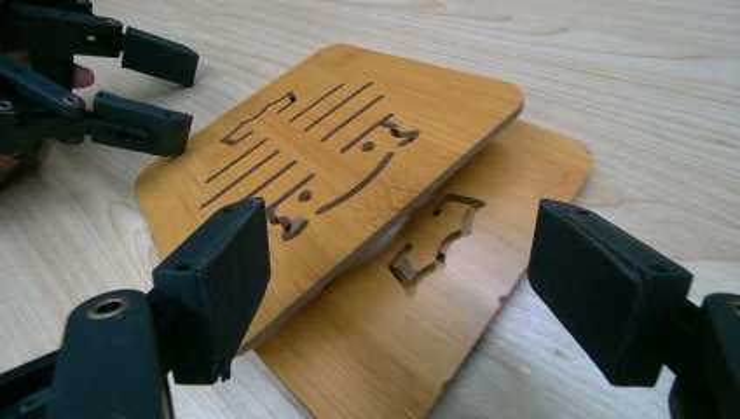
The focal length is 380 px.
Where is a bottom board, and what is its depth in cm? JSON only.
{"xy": [365, 355], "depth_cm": 12.0}
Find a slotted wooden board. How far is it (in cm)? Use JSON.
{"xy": [358, 131], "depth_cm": 15.7}
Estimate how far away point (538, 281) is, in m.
0.09
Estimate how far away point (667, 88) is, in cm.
17.2
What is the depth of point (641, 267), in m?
0.06
